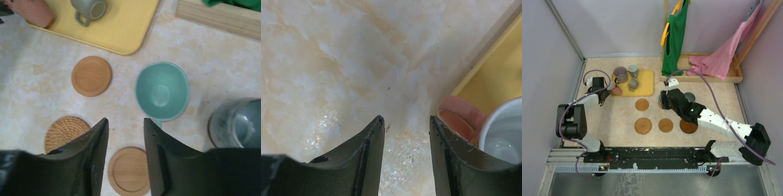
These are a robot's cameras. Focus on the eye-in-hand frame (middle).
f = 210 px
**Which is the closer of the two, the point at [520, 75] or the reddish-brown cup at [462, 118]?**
Measured from the camera, the closer of the point at [520, 75] and the reddish-brown cup at [462, 118] is the reddish-brown cup at [462, 118].

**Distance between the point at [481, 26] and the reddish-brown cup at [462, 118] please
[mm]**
As the crow flies, the point at [481, 26] to the reddish-brown cup at [462, 118] is 94 mm.

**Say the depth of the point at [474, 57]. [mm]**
The point at [474, 57] appears at a camera distance of 177 mm.

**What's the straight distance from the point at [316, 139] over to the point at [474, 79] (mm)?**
The distance from the point at [316, 139] to the point at [474, 79] is 143 mm.

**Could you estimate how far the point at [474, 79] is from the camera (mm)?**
The depth of the point at [474, 79] is 178 mm.

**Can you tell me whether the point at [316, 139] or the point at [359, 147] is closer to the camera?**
Of the point at [316, 139] and the point at [359, 147], the camera is closer to the point at [359, 147].

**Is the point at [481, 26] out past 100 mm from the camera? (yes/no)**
Yes

